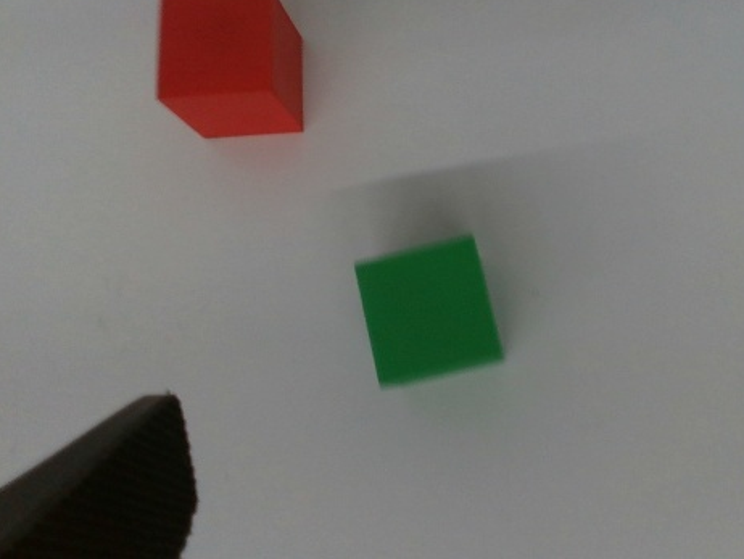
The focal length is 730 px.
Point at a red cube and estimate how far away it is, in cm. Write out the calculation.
Position in the image: (231, 60)
Edges: (158, 61), (301, 61)
Size in the image = 301 - 158 = 143 px
True size ~ 6.5 cm
Distance from the camera = focal length * true size / size in the image = 730 * 6.5 / 143 = 33.2 cm
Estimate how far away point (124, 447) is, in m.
0.10
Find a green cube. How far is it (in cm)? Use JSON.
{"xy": [429, 308], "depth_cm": 27.9}
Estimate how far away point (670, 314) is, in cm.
32.0
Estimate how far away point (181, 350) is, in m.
0.34
